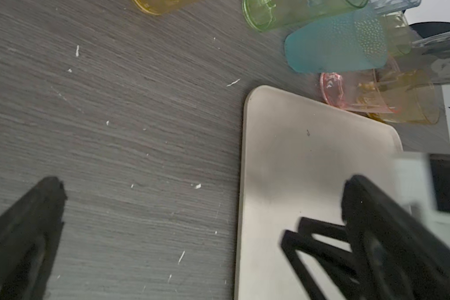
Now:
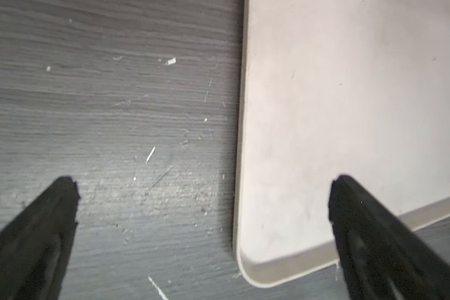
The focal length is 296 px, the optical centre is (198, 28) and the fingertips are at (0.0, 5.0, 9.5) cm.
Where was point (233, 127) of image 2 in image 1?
[233, 239]
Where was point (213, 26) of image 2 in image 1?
[223, 163]
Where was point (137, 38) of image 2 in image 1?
[180, 169]
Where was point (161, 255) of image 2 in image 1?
out of view
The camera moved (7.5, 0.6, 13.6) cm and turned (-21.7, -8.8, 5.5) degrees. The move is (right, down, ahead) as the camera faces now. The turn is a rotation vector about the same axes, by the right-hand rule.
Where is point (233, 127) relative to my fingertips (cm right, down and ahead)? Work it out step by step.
In image 1: (233, 239)
Lens distortion: small
Corrected for the turn = (233, 239) rotated by (21.7, 8.8, -5.5) degrees = (284, 99)
Parallax in x = 284 - 233 = 51 px
Pixels from centre = 284 - 198 = 86 px
Depth = (focal length * move right - pixels from centre * move ahead) / parallax = (296 * 7.5 - 86 * 13.6) / 51 = (2220 - 1169.6) / 51 = 1050.4 / 51 = 20.6 cm
Right of the camera ~ 2.4 cm
Down from the camera ~ 6.5 cm
From the fingertips = (right, down, depth) - fingertips = (2.4, 6.5, 20.6) - (0.0, 5.0, 9.5) = (2.4, 1.5, 11.1) cm
Between the fingers? no
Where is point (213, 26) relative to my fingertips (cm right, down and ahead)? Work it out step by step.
In image 1: (223, 163)
Lens distortion: small
Corrected for the turn = (223, 163) rotated by (21.7, 8.8, -5.5) degrees = (273, 39)
Parallax in x = 273 - 213 = 60 px
Pixels from centre = 273 - 198 = 75 px
Depth = (focal length * move right - pixels from centre * move ahead) / parallax = (296 * 7.5 - 75 * 13.6) / 60 = (2220 - 1020) / 60 = 1200 / 60 = 20.0 cm
Right of the camera = (x - centre x) * depth / focal length = (213 - 198) * 20.0 / 296 = 1.0 cm
Down from the camera = (y - centre y) * depth / focal length = (26 - 28) * 20.0 / 296 = -0.1 cm
From the fingertips = (right, down, depth) - fingertips = (1.0, -0.1, 20.0) - (0.0, 5.0, 9.5) = (1.0, -5.1, 10.5) cm
Between the fingers? no
